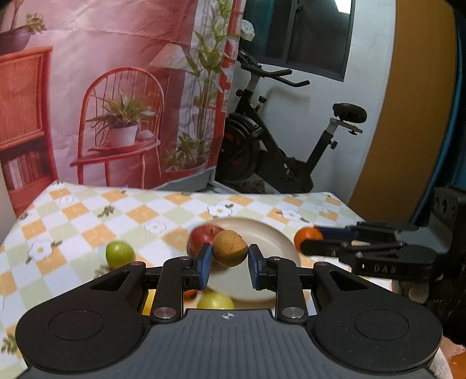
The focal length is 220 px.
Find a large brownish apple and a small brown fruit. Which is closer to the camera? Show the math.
Large brownish apple: pixel (206, 232), depth ≈ 32.7 cm
Small brown fruit: pixel (229, 246), depth ≈ 14.8 cm
Compare the depths: 14.8 < 32.7
Answer: small brown fruit
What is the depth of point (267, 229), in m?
0.427
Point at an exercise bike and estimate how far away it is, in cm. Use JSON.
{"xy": [241, 157], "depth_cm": 147.1}
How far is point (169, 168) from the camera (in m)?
1.133
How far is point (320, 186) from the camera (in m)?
1.508
